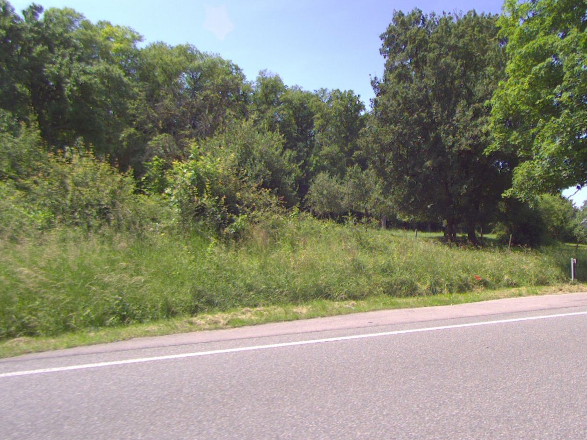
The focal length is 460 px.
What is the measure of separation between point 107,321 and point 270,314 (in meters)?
3.44

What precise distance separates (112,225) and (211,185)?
4670mm

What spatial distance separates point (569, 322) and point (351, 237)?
9.58 metres

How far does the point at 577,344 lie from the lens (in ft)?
20.7

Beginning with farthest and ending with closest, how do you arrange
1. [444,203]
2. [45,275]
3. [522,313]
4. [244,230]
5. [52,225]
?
1. [444,203]
2. [244,230]
3. [52,225]
4. [45,275]
5. [522,313]

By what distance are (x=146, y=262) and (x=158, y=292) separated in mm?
1280

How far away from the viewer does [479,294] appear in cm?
1226

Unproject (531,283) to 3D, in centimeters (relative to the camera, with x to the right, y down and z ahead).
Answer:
(815, 207, 1501)

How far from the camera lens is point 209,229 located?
14.2 meters

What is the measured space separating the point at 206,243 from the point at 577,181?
15792 millimetres

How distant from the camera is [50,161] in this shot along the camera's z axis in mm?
13578

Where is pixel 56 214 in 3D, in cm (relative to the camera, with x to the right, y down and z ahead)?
(-534, -10, 1093)

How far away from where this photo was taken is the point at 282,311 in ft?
28.2

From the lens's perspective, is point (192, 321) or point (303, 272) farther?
point (303, 272)

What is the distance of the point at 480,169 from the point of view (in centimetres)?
2977

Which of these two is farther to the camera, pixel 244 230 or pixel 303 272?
pixel 244 230

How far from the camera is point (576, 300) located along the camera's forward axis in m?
10.7

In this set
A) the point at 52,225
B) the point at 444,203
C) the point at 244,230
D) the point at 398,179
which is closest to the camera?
the point at 52,225

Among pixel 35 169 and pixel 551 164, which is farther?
pixel 551 164

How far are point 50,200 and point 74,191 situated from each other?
2.05ft

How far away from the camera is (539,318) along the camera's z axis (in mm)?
8236

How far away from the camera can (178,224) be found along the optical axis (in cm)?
1317

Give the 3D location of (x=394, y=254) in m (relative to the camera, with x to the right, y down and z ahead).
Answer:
(3.49, 1.16, 15.57)
